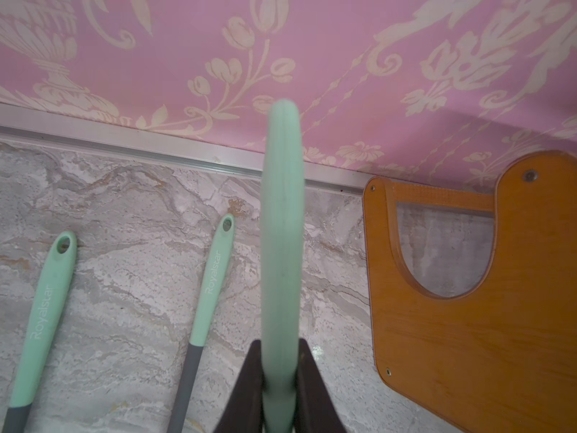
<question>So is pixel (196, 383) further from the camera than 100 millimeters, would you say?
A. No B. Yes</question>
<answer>B.</answer>
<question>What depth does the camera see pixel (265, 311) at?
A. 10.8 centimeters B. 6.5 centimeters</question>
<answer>B.</answer>
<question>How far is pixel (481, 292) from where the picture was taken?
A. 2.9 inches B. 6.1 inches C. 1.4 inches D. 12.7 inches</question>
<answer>B.</answer>
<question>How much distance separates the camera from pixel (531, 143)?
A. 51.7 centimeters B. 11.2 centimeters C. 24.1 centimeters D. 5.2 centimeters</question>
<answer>C.</answer>
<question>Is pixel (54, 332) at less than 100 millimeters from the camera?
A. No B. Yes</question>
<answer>A.</answer>
